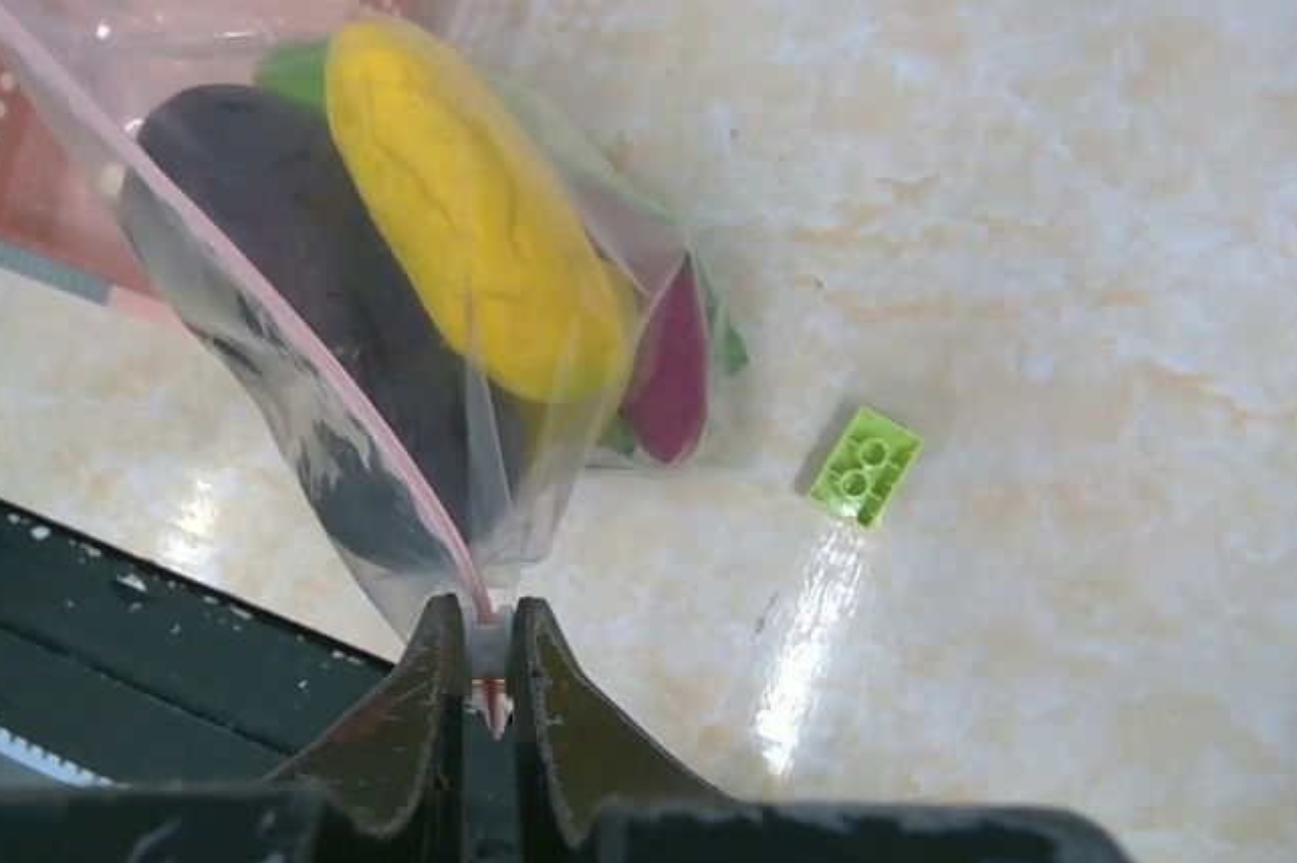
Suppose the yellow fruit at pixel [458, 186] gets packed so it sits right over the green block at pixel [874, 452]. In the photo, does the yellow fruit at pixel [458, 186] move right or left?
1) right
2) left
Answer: 1
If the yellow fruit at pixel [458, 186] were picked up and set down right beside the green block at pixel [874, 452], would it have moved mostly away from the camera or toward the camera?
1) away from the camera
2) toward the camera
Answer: 1
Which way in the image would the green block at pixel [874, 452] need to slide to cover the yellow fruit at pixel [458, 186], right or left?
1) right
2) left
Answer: 2
